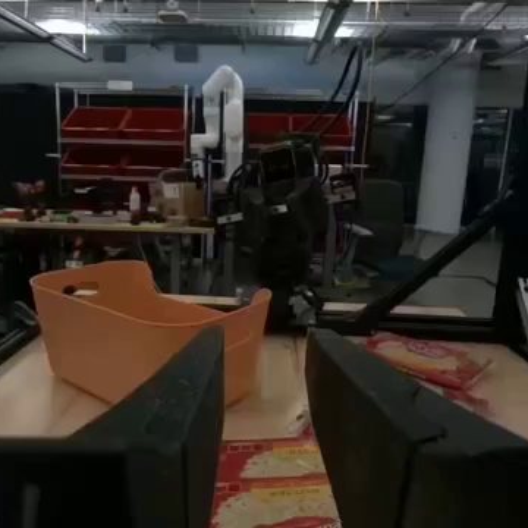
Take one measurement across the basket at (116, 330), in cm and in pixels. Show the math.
Physical span ≈ 26.1 cm
Edges: (42, 331), (262, 333)
Apparent span = √((262 − 42)² + (333 − 331)²) = 220 px
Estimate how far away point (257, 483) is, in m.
0.368
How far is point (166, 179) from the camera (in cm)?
310.6
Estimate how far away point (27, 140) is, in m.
3.843
